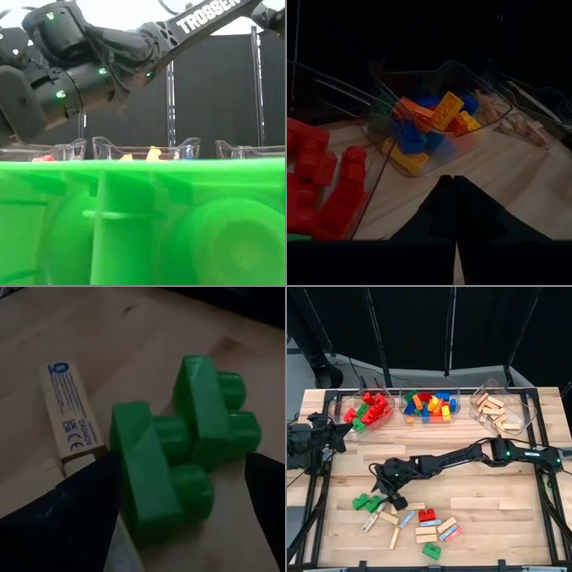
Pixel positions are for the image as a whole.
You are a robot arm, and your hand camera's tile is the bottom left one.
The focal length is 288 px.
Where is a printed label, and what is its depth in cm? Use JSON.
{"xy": [66, 422], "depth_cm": 16.4}
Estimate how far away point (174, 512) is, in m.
0.114
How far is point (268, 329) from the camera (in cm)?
25.7
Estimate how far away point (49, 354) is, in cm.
21.8
